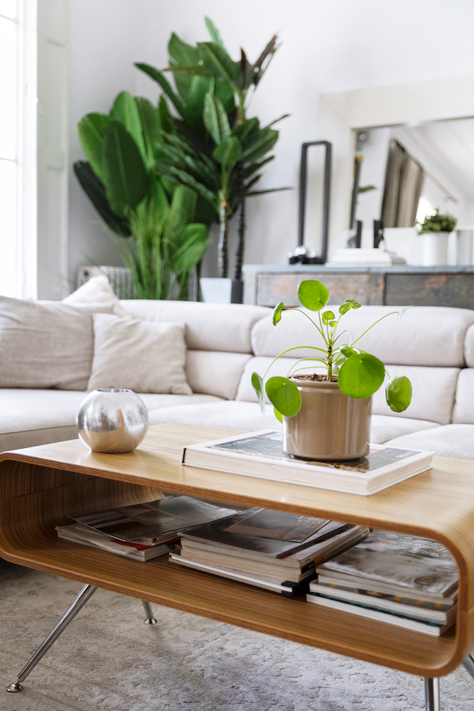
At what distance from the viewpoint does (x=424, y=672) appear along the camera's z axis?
768mm

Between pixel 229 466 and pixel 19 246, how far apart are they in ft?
11.2

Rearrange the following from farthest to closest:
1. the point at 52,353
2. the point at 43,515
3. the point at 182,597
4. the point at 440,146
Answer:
the point at 440,146 → the point at 52,353 → the point at 43,515 → the point at 182,597

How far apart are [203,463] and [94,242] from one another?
12.4 feet

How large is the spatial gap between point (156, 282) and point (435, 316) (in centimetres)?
222

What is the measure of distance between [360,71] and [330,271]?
1408 millimetres

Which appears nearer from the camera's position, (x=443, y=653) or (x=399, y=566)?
(x=443, y=653)

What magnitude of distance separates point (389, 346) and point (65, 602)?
132cm

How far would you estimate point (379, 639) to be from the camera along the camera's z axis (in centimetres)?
85

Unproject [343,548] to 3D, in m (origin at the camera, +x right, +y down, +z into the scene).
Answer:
(0.18, 0.32, 1.09)

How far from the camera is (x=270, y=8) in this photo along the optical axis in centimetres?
435

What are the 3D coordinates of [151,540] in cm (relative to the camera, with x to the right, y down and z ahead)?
(-15, 32, 115)

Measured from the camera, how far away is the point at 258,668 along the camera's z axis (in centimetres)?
129

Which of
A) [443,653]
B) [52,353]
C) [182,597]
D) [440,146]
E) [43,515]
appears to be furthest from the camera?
[440,146]

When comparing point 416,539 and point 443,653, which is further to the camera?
point 416,539

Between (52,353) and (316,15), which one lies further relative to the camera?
(316,15)

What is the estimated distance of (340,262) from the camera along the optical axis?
143 inches

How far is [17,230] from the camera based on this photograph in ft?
13.4

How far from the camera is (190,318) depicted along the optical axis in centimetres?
269

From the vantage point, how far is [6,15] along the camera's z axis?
12.9 ft

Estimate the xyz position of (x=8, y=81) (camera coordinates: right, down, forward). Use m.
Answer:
(-1.39, -1.67, 3.99)

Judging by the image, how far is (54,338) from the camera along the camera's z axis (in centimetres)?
248

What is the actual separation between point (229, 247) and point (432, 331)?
266 cm
